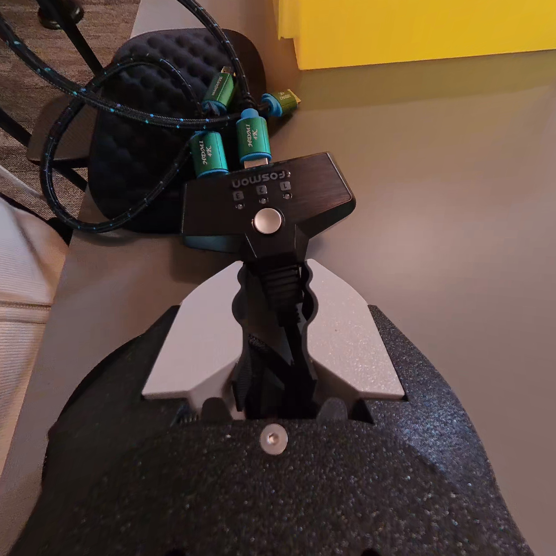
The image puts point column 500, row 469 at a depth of 0.122 m.
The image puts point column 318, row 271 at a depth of 0.116 m.
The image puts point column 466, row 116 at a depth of 0.191 m.
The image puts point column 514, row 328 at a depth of 0.143 m.
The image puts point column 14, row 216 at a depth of 0.190 m.
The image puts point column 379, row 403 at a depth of 0.061 m.
